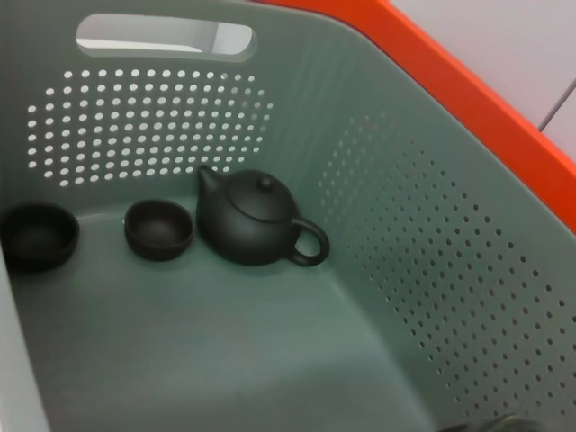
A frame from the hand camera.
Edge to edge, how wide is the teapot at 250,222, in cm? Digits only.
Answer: 9.0
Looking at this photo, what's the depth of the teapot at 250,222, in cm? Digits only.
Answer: 39.0
